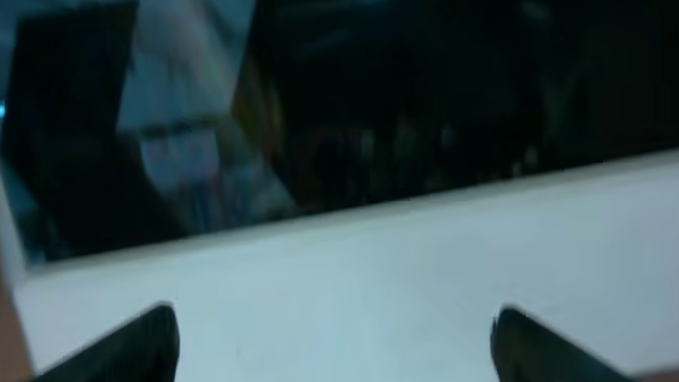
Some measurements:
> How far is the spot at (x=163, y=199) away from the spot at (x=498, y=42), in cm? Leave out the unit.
62.0
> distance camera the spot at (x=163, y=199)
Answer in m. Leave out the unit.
0.663
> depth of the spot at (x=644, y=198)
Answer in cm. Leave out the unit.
68.1
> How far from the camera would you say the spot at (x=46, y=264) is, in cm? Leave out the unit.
67.0
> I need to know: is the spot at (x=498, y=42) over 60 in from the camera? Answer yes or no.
no
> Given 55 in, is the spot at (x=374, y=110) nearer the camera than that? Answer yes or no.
yes
